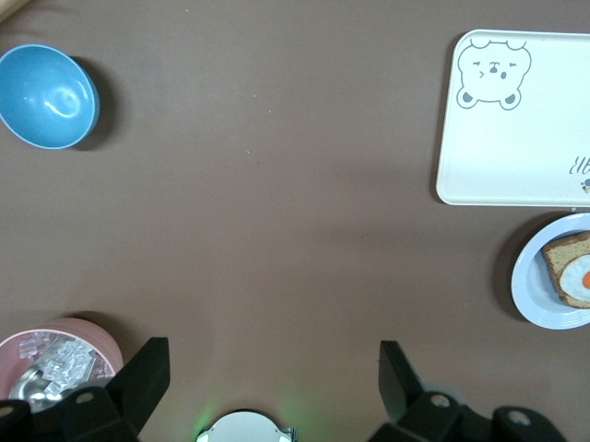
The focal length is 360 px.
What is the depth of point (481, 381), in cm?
70.9
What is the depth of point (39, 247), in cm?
59.3
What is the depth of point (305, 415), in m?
0.711
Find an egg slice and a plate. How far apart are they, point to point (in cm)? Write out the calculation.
Egg slice: at (574, 281), depth ~ 61.3 cm
Plate: at (514, 143), depth ~ 58.0 cm
Gap in the image plane ~ 26.3 cm
Depth gap = 61.3 - 58.0 = 3.3 cm
Distance = sqrt(gap in the image plane**2 + depth gap**2) = sqrt(26.3**2 + 3.3**2) = 26.5 cm
